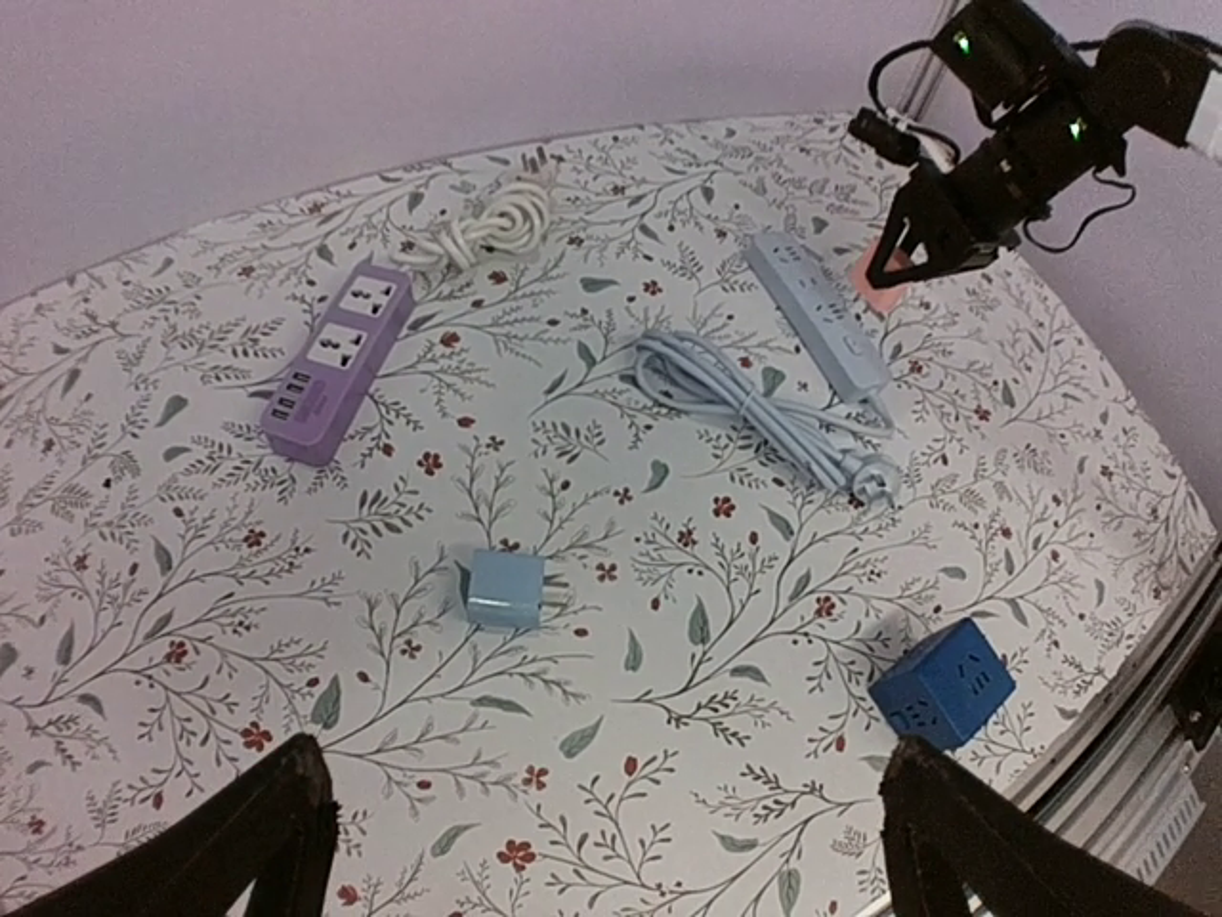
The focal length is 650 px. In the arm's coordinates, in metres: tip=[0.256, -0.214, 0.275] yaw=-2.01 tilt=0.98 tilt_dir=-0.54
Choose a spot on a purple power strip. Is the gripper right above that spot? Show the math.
Purple power strip: pixel (312, 409)
Spot straight below the gripper: (532, 794)
Error right in the picture ≈ -0.157 m
Error up in the picture ≈ 0.220 m
Picture right, in the arm's axes = (cos(yaw), sin(yaw)) = (cos(-2.01), sin(-2.01)) = (-0.425, -0.905)
Picture up, in the arm's axes = (-sin(yaw), cos(yaw)) = (0.905, -0.425)
Move = error right × picture right + error up × picture up = -0.157 × (-0.425, -0.905) + 0.220 × (0.905, -0.425) = (0.266, 0.049) m
New position = tip + move = (0.256, -0.214) + (0.266, 0.049) = (0.522, -0.165) m
Length of the move = √(0.266² + 0.049²) = 0.270 m
Lined up (within 0.02 m)? 0.270 ≥ 0.02, so no
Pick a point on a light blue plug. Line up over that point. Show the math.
Light blue plug: pixel (506, 581)
Spot straight below the gripper: (532, 794)
Error right in the picture ≈ -0.020 m
Error up in the picture ≈ 0.118 m
Picture right, in the arm's axes = (cos(yaw), sin(yaw)) = (cos(-2.01), sin(-2.01)) = (-0.425, -0.905)
Picture up, in the arm's axes = (-sin(yaw), cos(yaw)) = (0.905, -0.425)
Move = error right × picture right + error up × picture up = -0.020 × (-0.425, -0.905) + 0.118 × (0.905, -0.425) = (0.115, -0.032) m
New position = tip + move = (0.256, -0.214) + (0.115, -0.032) = (0.371, -0.246) m
Length of the move = √(0.115² + (-0.032)²) = 0.119 m
Already lined up (within 0.02 m)? 0.119 ≥ 0.02, so no
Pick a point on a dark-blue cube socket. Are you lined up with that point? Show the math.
Dark-blue cube socket: pixel (940, 696)
Spot straight below the gripper: (532, 794)
Error right in the picture ≈ 0.226 m
Error up in the picture ≈ 0.042 m
Picture right, in the arm's axes = (cos(yaw), sin(yaw)) = (cos(-2.01), sin(-2.01)) = (-0.425, -0.905)
Picture up, in the arm's axes = (-sin(yaw), cos(yaw)) = (0.905, -0.425)
Move = error right × picture right + error up × picture up = 0.226 × (-0.425, -0.905) + 0.042 × (0.905, -0.425) = (-0.058, -0.222) m
New position = tip + move = (0.256, -0.214) + (-0.058, -0.222) = (0.198, -0.436) m
Length of the move = √((-0.058)² + (-0.222)²) = 0.229 m
Lined up (within 0.02 m)? 0.229 ≥ 0.02, so no
